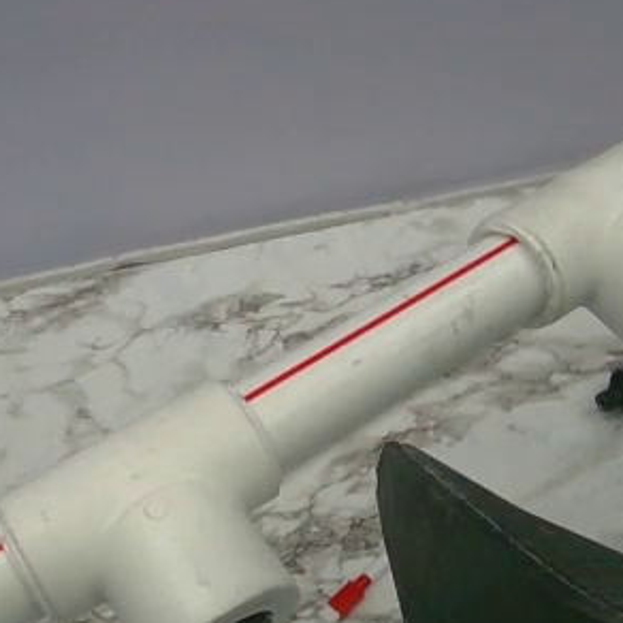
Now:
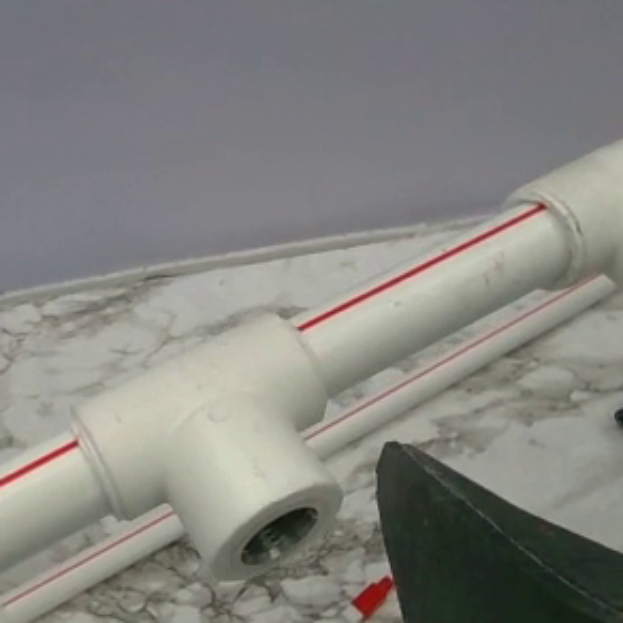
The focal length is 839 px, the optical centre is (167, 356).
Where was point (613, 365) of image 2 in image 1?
[593, 345]
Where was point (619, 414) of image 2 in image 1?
[600, 397]
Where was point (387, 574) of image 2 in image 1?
[367, 572]
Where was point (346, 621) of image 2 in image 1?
[323, 621]
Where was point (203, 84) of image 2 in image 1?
[163, 67]
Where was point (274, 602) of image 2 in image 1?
hidden
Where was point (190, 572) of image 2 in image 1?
hidden
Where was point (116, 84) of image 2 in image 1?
[72, 71]
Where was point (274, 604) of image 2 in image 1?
hidden
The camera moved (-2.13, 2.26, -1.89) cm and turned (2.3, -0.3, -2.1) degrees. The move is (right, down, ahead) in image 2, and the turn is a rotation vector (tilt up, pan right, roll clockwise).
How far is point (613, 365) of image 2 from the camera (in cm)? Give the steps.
In image 1: (593, 345)
Lens distortion: small
Corrected for the turn = (593, 345) rotated by (-2.3, 0.3, 2.1) degrees = (598, 394)
Parallax in y = 394 - 365 = 29 px
Pixels from centre = 394 - 356 = 38 px
Depth = (focal length · move down - pixels from centre · move ahead) / parallax = (839 · 2.26 - 38 · (-1.89)) / 29 = (1896.14 - (-71.82)) / 29 = 1967.96 / 29 = 67.9 cm
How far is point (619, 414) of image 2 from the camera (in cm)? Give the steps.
In image 1: (600, 397)
Lens distortion: small
Corrected for the turn = (600, 397) rotated by (-2.3, 0.3, 2.1) degrees = (605, 447)
Parallax in y = 447 - 414 = 33 px
Pixels from centre = 447 - 356 = 91 px
Depth = (focal length · move down - pixels from centre · move ahead) / parallax = (839 · 2.26 - 91 · (-1.89)) / 33 = (1896.14 - (-171.99)) / 33 = 2068.13 / 33 = 62.7 cm
